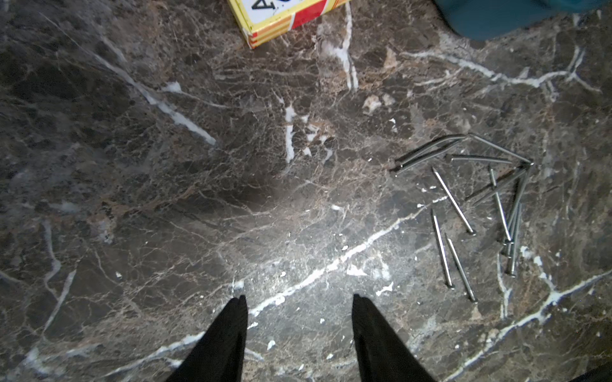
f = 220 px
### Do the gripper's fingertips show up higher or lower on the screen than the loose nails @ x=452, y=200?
In the picture, the gripper's fingertips appear lower than the loose nails @ x=452, y=200.

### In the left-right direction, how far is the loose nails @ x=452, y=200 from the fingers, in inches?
The lateral move that lines the hand up with the loose nails @ x=452, y=200 is 5.4 in to the right.

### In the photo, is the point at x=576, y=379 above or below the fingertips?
In the photo, the point at x=576, y=379 is below the fingertips.

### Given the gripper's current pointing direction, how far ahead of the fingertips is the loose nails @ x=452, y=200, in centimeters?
The forward offset of the loose nails @ x=452, y=200 from the gripper's fingertips along the approach axis is 10.4 cm.

